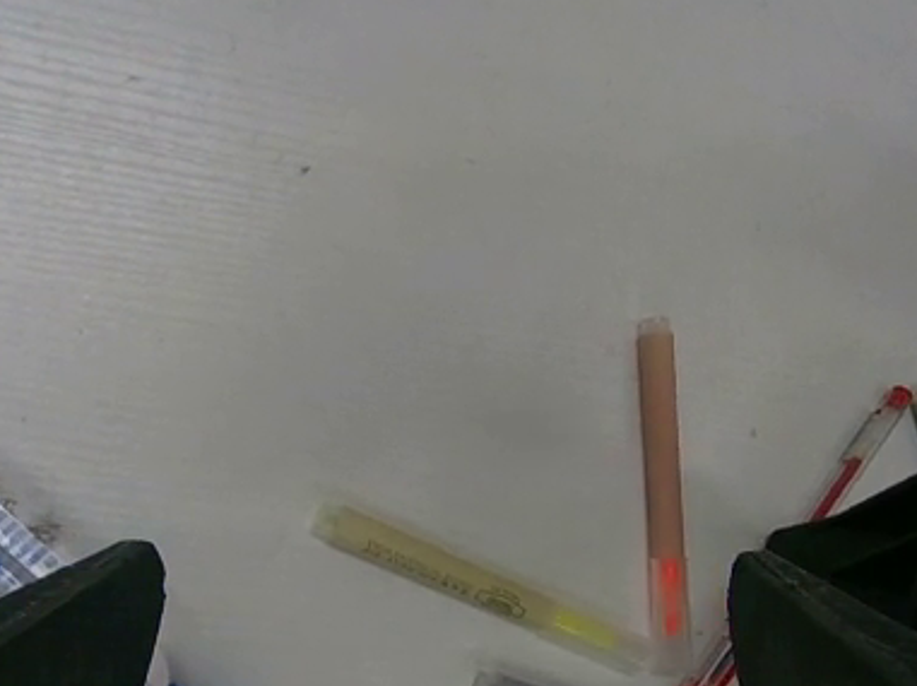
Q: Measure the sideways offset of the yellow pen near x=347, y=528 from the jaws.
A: 3.3 cm left
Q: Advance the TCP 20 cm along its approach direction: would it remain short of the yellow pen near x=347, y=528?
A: no
